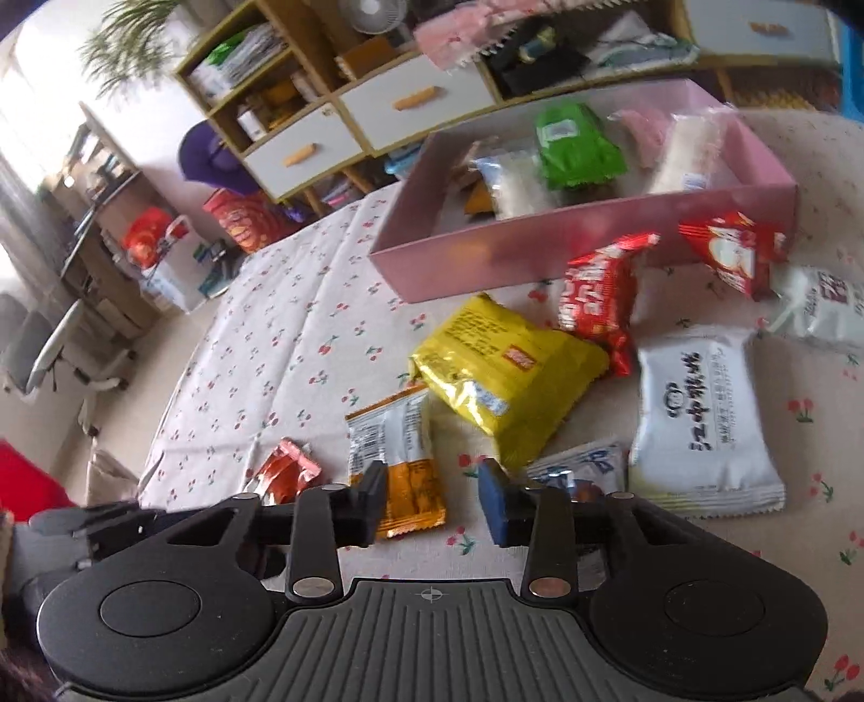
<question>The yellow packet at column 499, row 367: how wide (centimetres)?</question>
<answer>Roughly 5.4cm</answer>
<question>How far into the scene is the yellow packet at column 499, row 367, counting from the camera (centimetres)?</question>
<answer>Roughly 16.9cm</answer>
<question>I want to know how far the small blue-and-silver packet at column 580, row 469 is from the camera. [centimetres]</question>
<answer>Roughly 14.6cm</answer>
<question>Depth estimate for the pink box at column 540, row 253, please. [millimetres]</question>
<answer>Roughly 206mm</answer>
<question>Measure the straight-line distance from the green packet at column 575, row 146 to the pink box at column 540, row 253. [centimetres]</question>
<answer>Roughly 9.2cm</answer>
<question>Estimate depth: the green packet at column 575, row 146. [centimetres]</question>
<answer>Roughly 22.2cm</answer>
